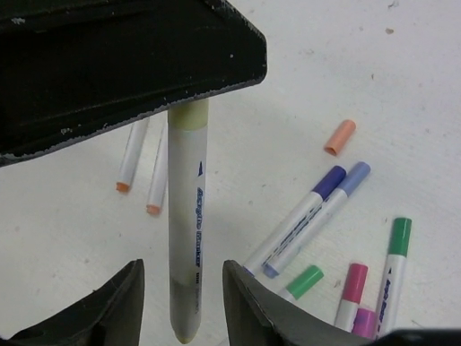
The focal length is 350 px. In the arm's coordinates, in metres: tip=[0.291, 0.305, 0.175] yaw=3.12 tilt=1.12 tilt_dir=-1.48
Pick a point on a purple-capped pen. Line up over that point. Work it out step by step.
Purple-capped pen: at (331, 181)
Spot straight below the gripper: (182, 255)
Error right in the picture ≈ 0.091 m
Error up in the picture ≈ 0.076 m
Picture right, in the arm's axes = (cos(yaw), sin(yaw)) = (cos(3.12), sin(3.12)) = (-1.000, 0.022)
Picture up, in the arm's axes = (-sin(yaw), cos(yaw)) = (-0.022, -1.000)
Move = error right × picture right + error up × picture up = 0.091 × (-1.000, 0.022) + 0.076 × (-0.022, -1.000) = (-0.093, -0.074) m
Target = tip + move = (0.291, 0.305) + (-0.093, -0.074) = (0.198, 0.231) m
Length of the move = √((-0.093)² + (-0.074)²) = 0.119 m
Lined up before moving (within 0.02 m)? 0.119 ≥ 0.02, so no
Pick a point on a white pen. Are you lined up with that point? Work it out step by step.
White pen: at (189, 117)
Spot straight below the gripper: (182, 255)
Error right in the picture ≈ 0.015 m
Error up in the picture ≈ 0.033 m
Picture right, in the arm's axes = (cos(yaw), sin(yaw)) = (cos(3.12), sin(3.12)) = (-1.000, 0.022)
Picture up, in the arm's axes = (-sin(yaw), cos(yaw)) = (-0.022, -1.000)
Move = error right × picture right + error up × picture up = 0.015 × (-1.000, 0.022) + 0.033 × (-0.022, -1.000) = (-0.016, -0.033) m
Target = tip + move = (0.291, 0.305) + (-0.016, -0.033) = (0.275, 0.272) m
Length of the move = √((-0.016)² + (-0.033)²) = 0.037 m
Lined up (within 0.02 m)? 0.037 ≥ 0.02, so no
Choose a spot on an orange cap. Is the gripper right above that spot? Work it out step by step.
Orange cap: at (344, 131)
Spot straight below the gripper: (182, 255)
Error right in the picture ≈ 0.106 m
Error up in the picture ≈ 0.119 m
Picture right, in the arm's axes = (cos(yaw), sin(yaw)) = (cos(3.12), sin(3.12)) = (-1.000, 0.022)
Picture up, in the arm's axes = (-sin(yaw), cos(yaw)) = (-0.022, -1.000)
Move = error right × picture right + error up × picture up = 0.106 × (-1.000, 0.022) + 0.119 × (-0.022, -1.000) = (-0.109, -0.117) m
Target = tip + move = (0.291, 0.305) + (-0.109, -0.117) = (0.182, 0.188) m
Length of the move = √((-0.109)² + (-0.117)²) = 0.160 m
Lined up (within 0.02 m)? 0.160 ≥ 0.02, so no
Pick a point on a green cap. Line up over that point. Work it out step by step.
Green cap: at (403, 225)
Spot straight below the gripper: (182, 255)
Error right in the picture ≈ 0.142 m
Error up in the picture ≈ 0.037 m
Picture right, in the arm's axes = (cos(yaw), sin(yaw)) = (cos(3.12), sin(3.12)) = (-1.000, 0.022)
Picture up, in the arm's axes = (-sin(yaw), cos(yaw)) = (-0.022, -1.000)
Move = error right × picture right + error up × picture up = 0.142 × (-1.000, 0.022) + 0.037 × (-0.022, -1.000) = (-0.143, -0.034) m
Target = tip + move = (0.291, 0.305) + (-0.143, -0.034) = (0.148, 0.271) m
Length of the move = √((-0.143)² + (-0.034)²) = 0.147 m
Lined up before moving (within 0.02 m)? 0.147 ≥ 0.02, so no
